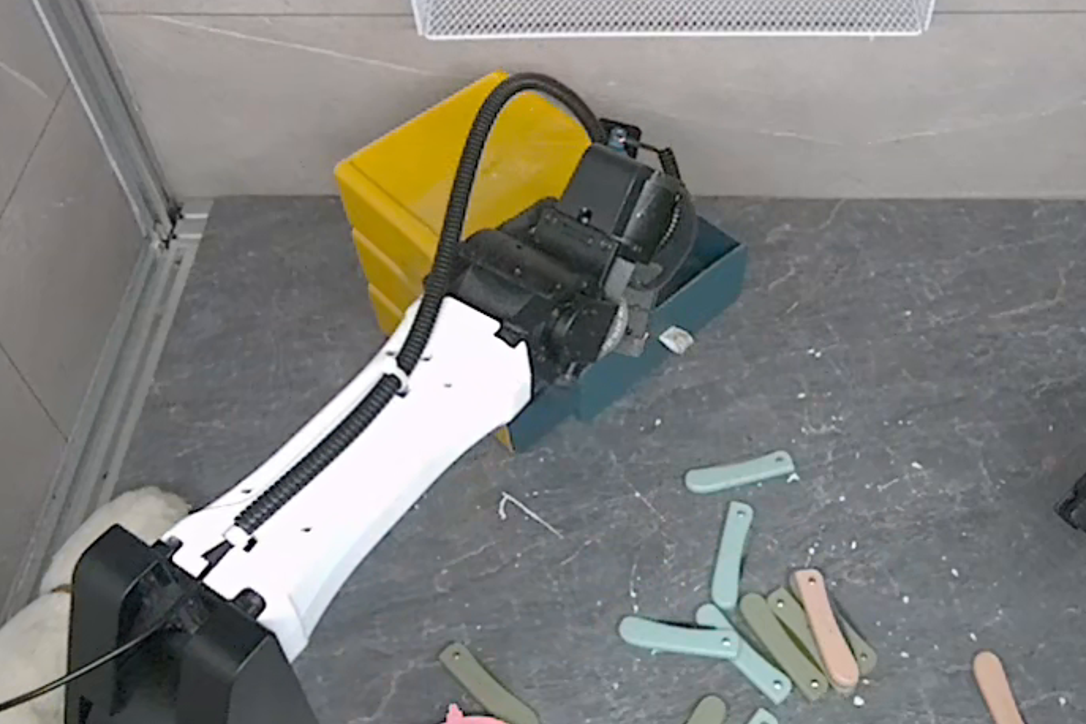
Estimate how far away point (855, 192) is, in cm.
124.8
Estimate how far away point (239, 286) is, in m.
1.170
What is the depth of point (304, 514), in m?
0.488
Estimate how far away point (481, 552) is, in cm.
97.9
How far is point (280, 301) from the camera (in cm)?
115.8
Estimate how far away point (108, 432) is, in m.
1.086
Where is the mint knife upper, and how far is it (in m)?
(718, 476), 1.016 m
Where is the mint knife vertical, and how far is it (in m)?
(729, 563), 0.964 m
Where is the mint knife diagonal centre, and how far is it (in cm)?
(710, 617), 93.3 cm
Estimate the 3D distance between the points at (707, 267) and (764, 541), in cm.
25.4
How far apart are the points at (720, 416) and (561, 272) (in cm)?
50.3
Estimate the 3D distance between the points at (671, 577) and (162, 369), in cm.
53.3
